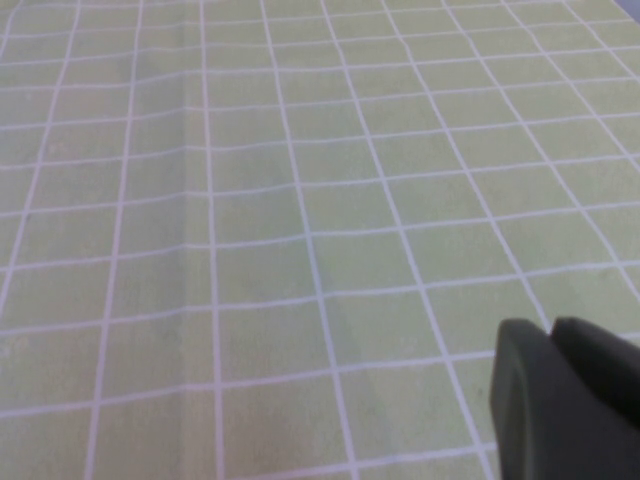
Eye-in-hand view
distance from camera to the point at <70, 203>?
32.7 cm
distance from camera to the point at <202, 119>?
37.7 cm
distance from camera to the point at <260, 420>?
23.5 cm
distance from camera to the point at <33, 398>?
24.5 cm
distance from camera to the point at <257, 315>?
27.1 cm
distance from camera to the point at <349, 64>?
42.2 cm
